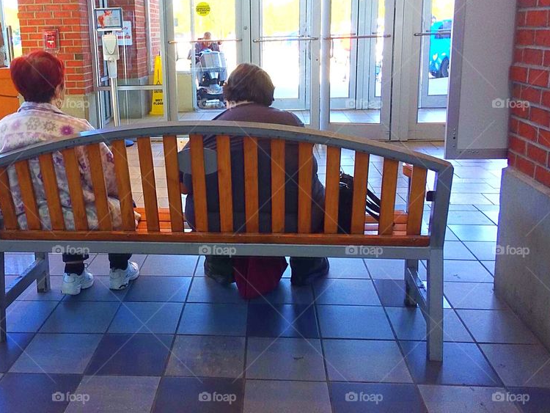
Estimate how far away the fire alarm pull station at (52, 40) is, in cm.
663.3
